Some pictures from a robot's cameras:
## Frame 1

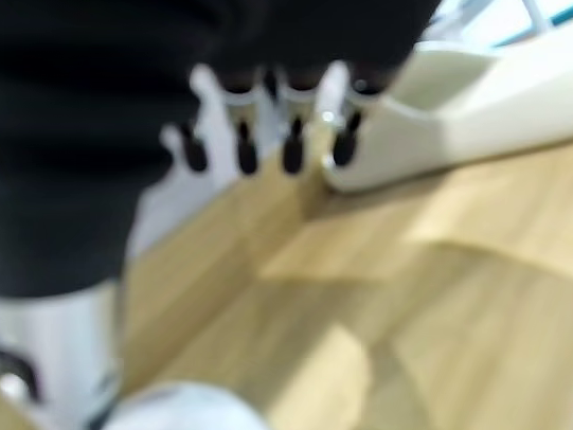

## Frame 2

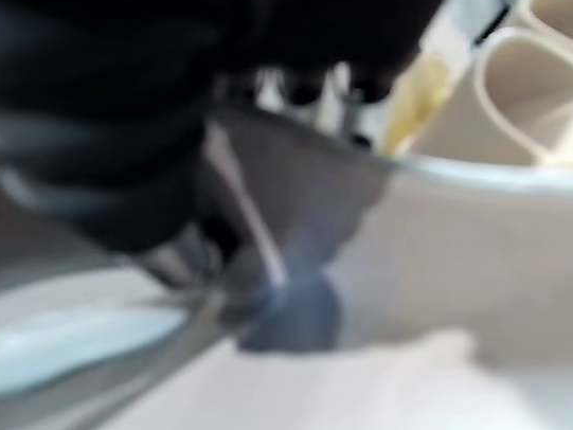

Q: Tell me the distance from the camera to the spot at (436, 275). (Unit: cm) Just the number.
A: 11.0
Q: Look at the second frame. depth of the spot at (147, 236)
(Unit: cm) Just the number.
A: 8.0
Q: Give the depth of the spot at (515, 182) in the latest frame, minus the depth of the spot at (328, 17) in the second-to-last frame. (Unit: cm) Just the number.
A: 2.6
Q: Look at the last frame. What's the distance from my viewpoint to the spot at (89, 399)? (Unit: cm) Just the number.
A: 11.2
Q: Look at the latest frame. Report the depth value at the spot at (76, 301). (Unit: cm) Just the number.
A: 13.6
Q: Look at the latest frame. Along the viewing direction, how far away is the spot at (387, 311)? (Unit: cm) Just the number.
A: 11.5
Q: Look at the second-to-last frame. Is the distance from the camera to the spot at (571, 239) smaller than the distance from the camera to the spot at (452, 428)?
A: no
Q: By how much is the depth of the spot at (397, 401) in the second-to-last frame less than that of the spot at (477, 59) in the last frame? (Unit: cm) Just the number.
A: 3.8
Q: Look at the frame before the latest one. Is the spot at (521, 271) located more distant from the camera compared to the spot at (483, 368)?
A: yes
